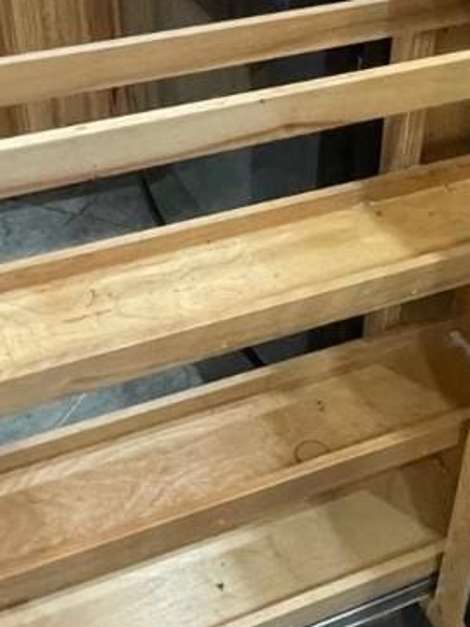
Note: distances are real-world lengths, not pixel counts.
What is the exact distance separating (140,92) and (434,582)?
1.01 m

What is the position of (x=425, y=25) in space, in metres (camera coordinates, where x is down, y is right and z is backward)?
(-0.23, 0.16, -0.67)

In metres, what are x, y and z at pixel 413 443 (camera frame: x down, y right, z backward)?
(0.12, 0.17, -0.84)

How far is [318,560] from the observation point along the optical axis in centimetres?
94

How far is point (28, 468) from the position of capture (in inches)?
34.0

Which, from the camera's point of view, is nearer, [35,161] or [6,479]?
[35,161]

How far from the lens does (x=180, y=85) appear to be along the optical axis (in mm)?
1173

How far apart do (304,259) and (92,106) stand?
3.81 feet

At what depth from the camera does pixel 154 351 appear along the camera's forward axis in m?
0.61

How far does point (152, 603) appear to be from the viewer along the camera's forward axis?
909mm

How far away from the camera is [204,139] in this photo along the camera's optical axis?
21.4 inches

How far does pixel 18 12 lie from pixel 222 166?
2.38ft

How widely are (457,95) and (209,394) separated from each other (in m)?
0.45

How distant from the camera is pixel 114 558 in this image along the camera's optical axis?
0.78 meters

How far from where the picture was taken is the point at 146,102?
154cm

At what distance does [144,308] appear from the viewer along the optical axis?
0.64 metres

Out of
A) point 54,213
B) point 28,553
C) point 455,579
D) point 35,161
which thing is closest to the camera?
point 35,161

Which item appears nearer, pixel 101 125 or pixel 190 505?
pixel 101 125

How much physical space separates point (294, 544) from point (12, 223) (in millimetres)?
1040

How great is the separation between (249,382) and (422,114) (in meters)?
0.34

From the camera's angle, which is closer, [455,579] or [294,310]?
[294,310]

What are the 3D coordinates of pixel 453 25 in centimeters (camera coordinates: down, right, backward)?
(-23, 18, -68)

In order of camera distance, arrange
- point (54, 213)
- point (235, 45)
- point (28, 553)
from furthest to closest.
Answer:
point (54, 213)
point (28, 553)
point (235, 45)
